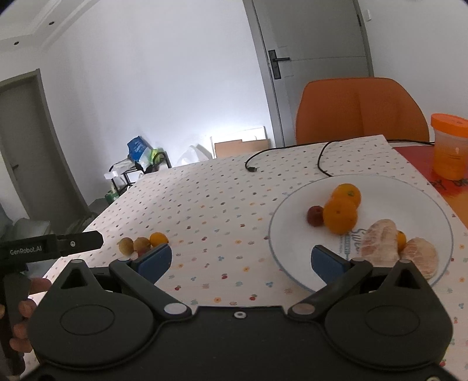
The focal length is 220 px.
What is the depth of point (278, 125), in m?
1.631
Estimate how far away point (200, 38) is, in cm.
136.8
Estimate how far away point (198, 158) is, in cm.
166.7
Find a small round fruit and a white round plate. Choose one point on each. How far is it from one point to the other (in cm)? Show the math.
Small round fruit: at (315, 216), depth ~ 25.1 cm
White round plate: at (409, 193), depth ~ 21.6 cm
Difference in the image plane ~ 12.7 cm
Depth difference = 25.1 - 21.6 = 3.5 cm
Total distance = sqrt(difference in the image plane**2 + depth difference**2) = sqrt(12.7**2 + 3.5**2) = 13.2 cm
